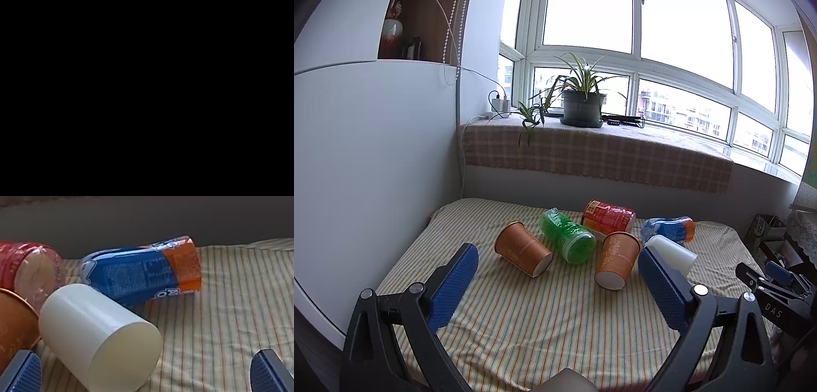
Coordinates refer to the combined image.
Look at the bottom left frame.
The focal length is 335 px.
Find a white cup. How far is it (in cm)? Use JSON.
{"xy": [98, 341], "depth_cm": 22.5}
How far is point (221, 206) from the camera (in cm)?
52.9
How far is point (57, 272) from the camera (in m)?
0.361
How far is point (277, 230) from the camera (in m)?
0.545
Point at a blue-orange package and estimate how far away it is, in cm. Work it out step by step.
Pixel: (145, 272)
Endpoints: (136, 247), (146, 301)
Size in pixels = sqrt((146 - 136)^2 + (301 - 247)^2) = 55 px
Physical size: about 5.6 cm
Distance from the camera = focal length * physical size / size in pixels = 335 * 5.6 / 55 = 34.1 cm
